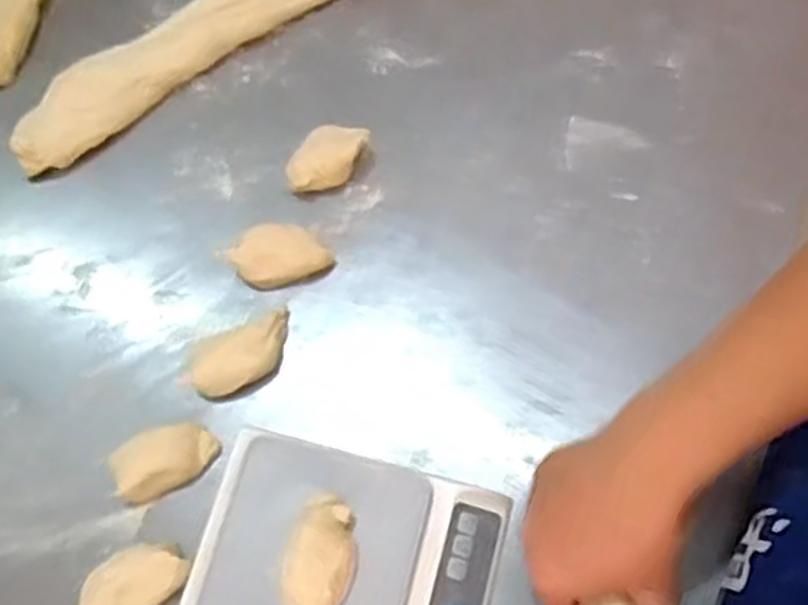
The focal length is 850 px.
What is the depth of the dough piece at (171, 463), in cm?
57.5
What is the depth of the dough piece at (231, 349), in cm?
59.2
